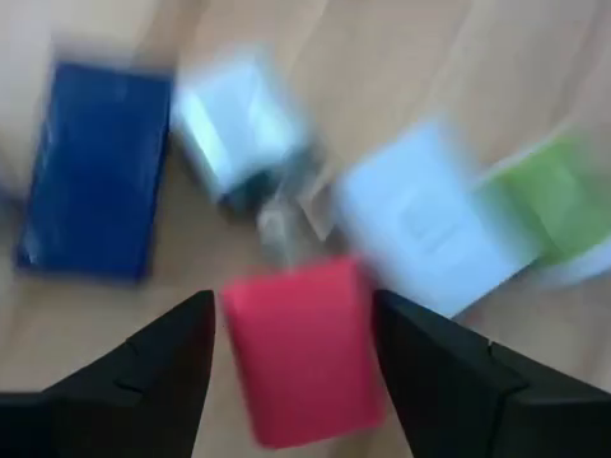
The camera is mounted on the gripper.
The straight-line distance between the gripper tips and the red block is 21 millimeters.
